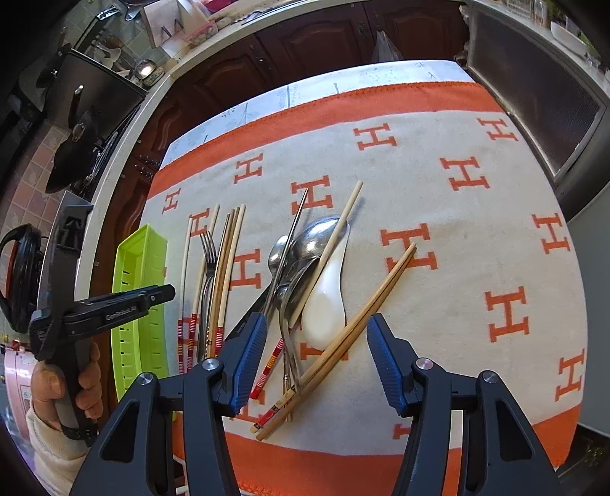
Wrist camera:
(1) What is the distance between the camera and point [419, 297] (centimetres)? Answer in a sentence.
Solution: Relative to the camera, point [419, 297] sits at a depth of 17 cm.
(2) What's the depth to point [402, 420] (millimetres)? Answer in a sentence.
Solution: The distance from the camera to point [402, 420] is 147 mm.
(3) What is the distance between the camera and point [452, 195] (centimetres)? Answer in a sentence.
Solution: The estimated depth of point [452, 195] from the camera is 18 cm.
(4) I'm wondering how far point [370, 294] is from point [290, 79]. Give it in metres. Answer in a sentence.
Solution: The real-world distance between point [290, 79] and point [370, 294] is approximately 0.87 m.
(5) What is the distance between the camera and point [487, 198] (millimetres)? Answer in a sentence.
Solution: The range from the camera to point [487, 198] is 172 mm.
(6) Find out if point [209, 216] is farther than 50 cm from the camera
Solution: no
